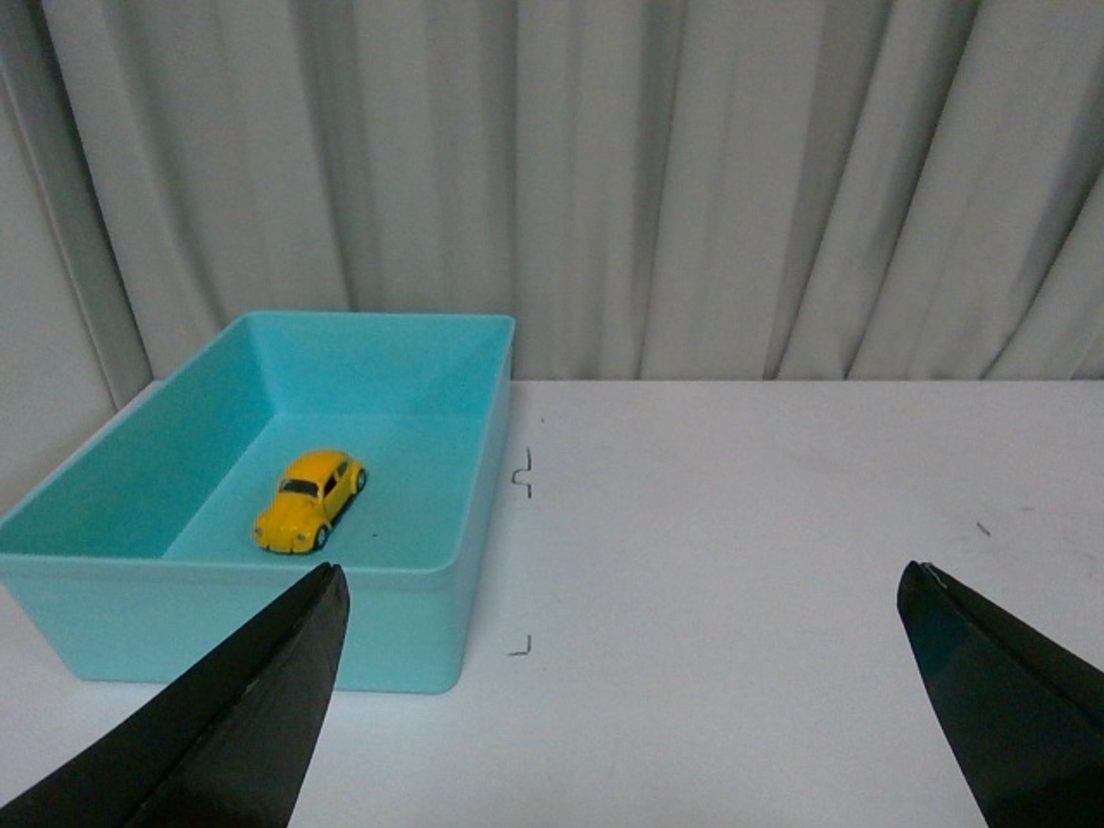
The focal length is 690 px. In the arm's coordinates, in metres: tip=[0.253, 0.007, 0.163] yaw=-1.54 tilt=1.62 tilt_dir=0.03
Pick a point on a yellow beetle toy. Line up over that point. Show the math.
Yellow beetle toy: pixel (313, 497)
Spot straight below the gripper: below the picture
Gap right in the picture ≈ -0.166 m
Gap up in the picture ≈ 0.309 m
Picture right, in the arm's axes = (cos(yaw), sin(yaw)) = (cos(-1.54), sin(-1.54)) = (0.031, -1.000)
Picture up, in the arm's axes = (-sin(yaw), cos(yaw)) = (1.000, 0.031)
Move = gap right × picture right + gap up × picture up = -0.166 × (0.031, -1.000) + 0.309 × (1.000, 0.031) = (0.304, 0.176) m
Goal = tip + move = (0.253, 0.007) + (0.304, 0.176) = (0.557, 0.183) m
Length of the move = √(0.304² + 0.176²) = 0.351 m
Lined up already (within 0.02 m)? 0.351 ≥ 0.02, so no
